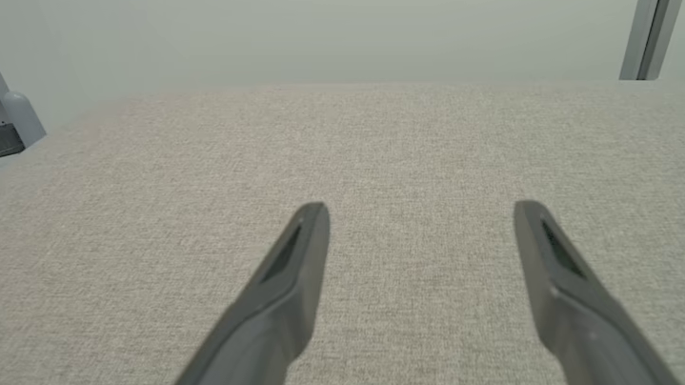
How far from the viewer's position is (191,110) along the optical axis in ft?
1.397

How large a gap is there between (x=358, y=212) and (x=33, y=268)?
170 mm

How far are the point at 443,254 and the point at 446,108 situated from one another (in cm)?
17.3

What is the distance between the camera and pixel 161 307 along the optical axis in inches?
9.15

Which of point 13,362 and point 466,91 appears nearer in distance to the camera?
point 13,362

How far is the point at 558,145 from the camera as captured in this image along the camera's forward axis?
0.960 feet

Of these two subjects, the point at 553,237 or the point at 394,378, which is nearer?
the point at 553,237

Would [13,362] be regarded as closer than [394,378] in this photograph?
No

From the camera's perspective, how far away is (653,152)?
27.0 centimetres

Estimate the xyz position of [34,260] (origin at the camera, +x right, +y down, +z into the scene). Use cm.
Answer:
(-16.0, 3.6, 27.9)

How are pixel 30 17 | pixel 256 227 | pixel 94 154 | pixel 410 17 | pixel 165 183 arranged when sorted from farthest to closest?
pixel 30 17 > pixel 410 17 > pixel 94 154 > pixel 165 183 > pixel 256 227

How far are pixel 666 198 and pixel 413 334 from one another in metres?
0.164

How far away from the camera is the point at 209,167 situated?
327mm

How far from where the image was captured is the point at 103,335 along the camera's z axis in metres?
0.225

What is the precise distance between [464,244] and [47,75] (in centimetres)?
79.2

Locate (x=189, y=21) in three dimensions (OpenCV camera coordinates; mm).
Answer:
(-212, -243, 707)

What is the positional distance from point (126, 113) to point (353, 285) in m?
0.310

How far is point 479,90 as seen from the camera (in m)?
0.399

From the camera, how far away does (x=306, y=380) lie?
189 millimetres

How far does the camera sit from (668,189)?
9.43 inches

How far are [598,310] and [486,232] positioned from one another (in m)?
0.171

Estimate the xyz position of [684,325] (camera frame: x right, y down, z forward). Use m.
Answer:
(0.142, 0.057, 0.173)

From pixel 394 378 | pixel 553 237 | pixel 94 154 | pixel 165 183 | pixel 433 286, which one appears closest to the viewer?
pixel 553 237
